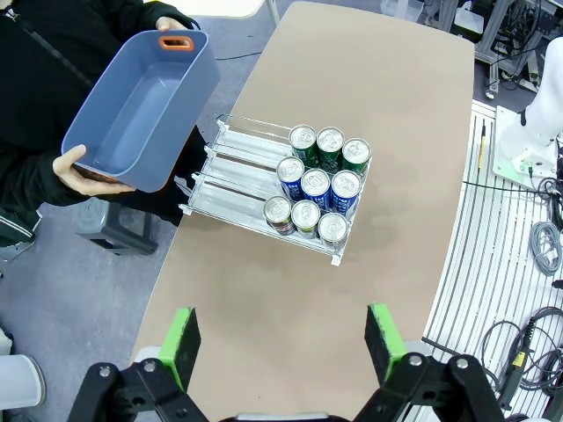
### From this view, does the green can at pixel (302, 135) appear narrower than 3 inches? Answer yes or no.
yes

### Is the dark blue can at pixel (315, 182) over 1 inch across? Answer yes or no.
yes

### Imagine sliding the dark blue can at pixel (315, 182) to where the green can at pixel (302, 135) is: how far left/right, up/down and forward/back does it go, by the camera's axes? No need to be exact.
left 1 inch; up 4 inches; forward 1 inch

